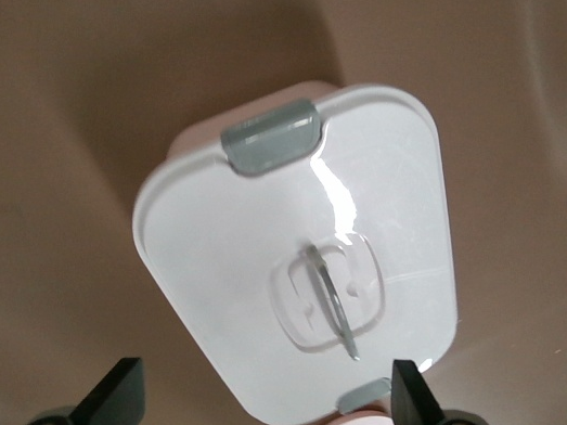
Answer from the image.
Q: What is the distance between the camera and the point at (x=465, y=333)? Give it in cm.
A: 69.0 centimeters.
Q: What is the distance between the camera and the point at (x=479, y=53)? Give it in cm.
A: 45.1 centimeters.
Q: What is the distance between the camera and the point at (x=140, y=284)? Give it in cm.
A: 48.9 centimeters.
Q: What is the distance between the camera and the point at (x=467, y=68)? Give it in cm.
A: 45.6 centimeters.
Q: What is the distance between the camera and the point at (x=391, y=48)? Give it in cm.
A: 42.6 centimeters.
Q: What is the distance between the camera and the point at (x=474, y=92)? Give it in cm.
A: 47.2 centimeters.
Q: Does the point at (x=523, y=307) lie beyond 50 centimeters of the camera?
A: Yes.
